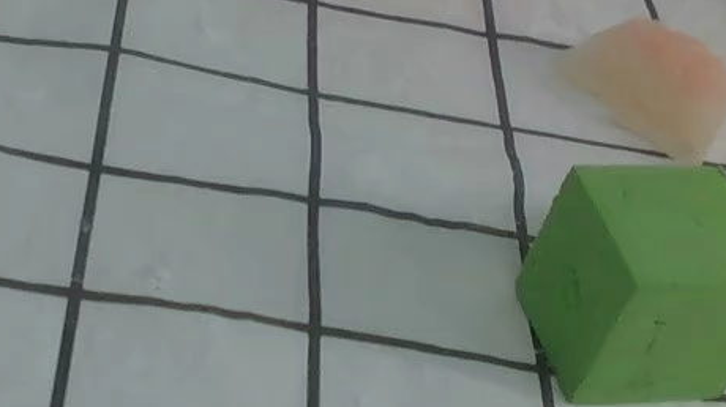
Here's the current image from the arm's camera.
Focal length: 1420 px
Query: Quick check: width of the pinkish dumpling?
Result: ~28 millimetres.
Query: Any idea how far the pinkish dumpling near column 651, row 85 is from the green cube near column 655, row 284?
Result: ~117 millimetres.
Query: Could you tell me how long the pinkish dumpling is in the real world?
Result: ~42 millimetres.
